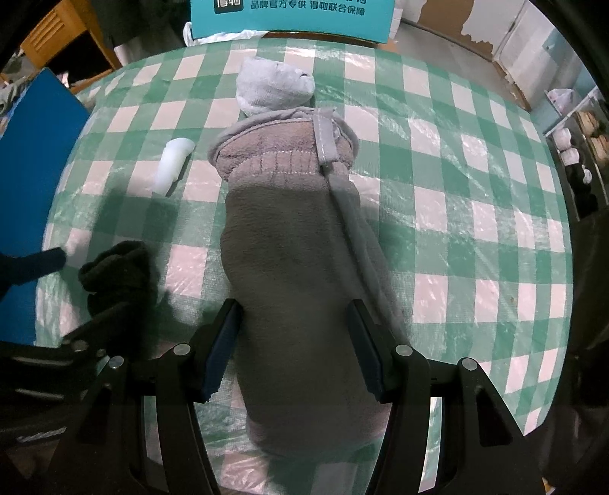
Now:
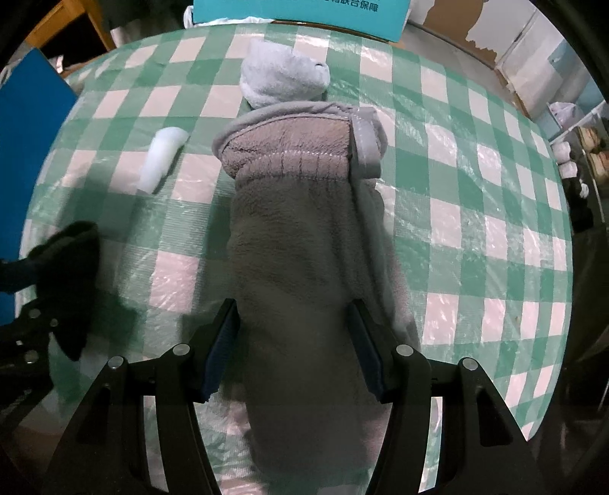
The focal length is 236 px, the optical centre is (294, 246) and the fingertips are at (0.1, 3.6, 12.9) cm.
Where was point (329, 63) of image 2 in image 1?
[315, 72]
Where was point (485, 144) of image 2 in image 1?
[469, 133]
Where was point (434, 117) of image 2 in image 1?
[416, 112]
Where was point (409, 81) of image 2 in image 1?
[392, 81]
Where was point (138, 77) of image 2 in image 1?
[146, 93]
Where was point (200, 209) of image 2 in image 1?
[207, 207]
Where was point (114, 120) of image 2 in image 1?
[127, 133]
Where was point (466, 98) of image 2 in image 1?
[449, 92]
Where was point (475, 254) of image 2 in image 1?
[462, 237]
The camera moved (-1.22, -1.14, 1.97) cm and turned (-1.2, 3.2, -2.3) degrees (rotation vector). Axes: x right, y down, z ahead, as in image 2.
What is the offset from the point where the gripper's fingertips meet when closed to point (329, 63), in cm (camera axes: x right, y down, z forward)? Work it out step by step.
Same point in image 1: (315, 72)
Lens distortion: too large to triangulate
Estimated depth ≈ 15.4 cm
Right of the camera ≈ 2.9 cm
Down from the camera ≈ -15.5 cm
From the fingertips = (right, down, depth) − fingertips = (2.9, -15.5, 15.4) − (0.1, 3.6, 12.9) = (2.8, -19.1, 2.5) cm
Between the fingers? no
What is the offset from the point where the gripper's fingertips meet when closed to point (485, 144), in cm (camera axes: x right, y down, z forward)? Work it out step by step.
Same point in image 1: (469, 133)
Lens distortion: too large to triangulate
Estimated depth ≈ 15.3 cm
Right of the camera ≈ 18.2 cm
Down from the camera ≈ -9.8 cm
From the fingertips = (right, down, depth) − fingertips = (18.2, -9.8, 15.3) − (0.1, 3.6, 12.9) = (18.1, -13.4, 2.4) cm
Between the fingers? no
